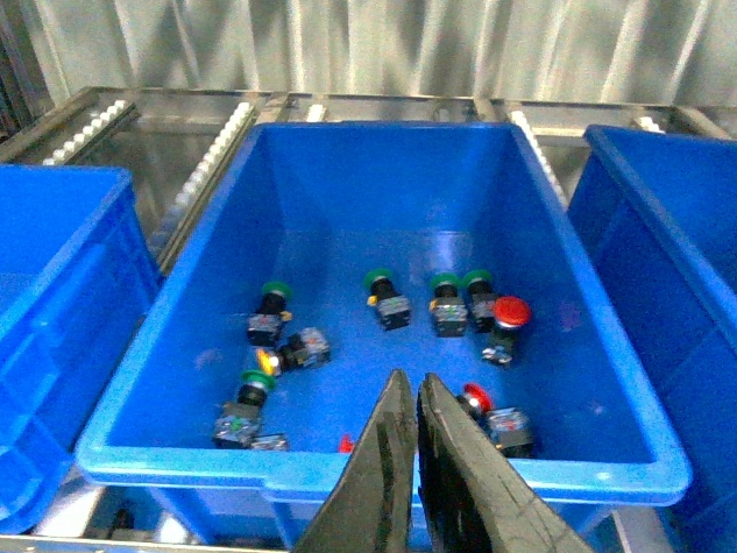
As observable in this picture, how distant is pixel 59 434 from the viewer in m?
0.382

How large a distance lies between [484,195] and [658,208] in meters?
0.287

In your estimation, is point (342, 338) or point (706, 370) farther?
point (342, 338)

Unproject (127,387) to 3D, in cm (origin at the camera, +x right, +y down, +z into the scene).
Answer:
(-15.8, 7.3, 30.2)

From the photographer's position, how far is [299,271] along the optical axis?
0.653 m

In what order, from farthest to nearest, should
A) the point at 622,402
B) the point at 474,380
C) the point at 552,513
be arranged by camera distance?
the point at 474,380, the point at 622,402, the point at 552,513

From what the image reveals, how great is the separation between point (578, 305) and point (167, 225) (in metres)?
0.546

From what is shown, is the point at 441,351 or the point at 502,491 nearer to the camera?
the point at 502,491

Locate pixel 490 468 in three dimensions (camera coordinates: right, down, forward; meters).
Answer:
(0.019, 0.029, 0.070)

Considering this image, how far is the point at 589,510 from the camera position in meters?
0.281

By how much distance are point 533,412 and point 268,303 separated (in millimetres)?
319

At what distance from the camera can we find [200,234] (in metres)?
0.442

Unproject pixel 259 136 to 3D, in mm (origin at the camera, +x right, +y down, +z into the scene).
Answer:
(-145, -186, 620)

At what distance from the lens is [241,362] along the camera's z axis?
0.508 m

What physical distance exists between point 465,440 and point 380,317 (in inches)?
19.50

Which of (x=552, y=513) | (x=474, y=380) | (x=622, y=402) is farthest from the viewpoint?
(x=474, y=380)

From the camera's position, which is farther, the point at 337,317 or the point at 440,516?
the point at 337,317

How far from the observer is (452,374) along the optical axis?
20.24 inches

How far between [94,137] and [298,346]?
71.9 cm

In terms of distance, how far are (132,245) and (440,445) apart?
486 millimetres

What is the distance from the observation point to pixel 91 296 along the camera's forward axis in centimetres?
41.9

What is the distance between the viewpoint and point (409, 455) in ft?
0.240

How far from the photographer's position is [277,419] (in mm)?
466
